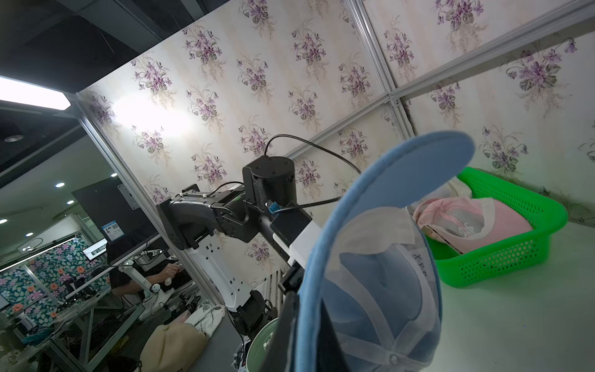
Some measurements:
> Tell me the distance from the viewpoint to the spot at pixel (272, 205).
0.273 m
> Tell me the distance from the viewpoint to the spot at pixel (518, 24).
0.410 m
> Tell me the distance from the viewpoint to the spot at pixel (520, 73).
0.446 m
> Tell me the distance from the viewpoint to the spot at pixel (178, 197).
0.451 m
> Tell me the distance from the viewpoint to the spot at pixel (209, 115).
0.802 m
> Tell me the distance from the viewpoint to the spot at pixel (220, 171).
0.842 m
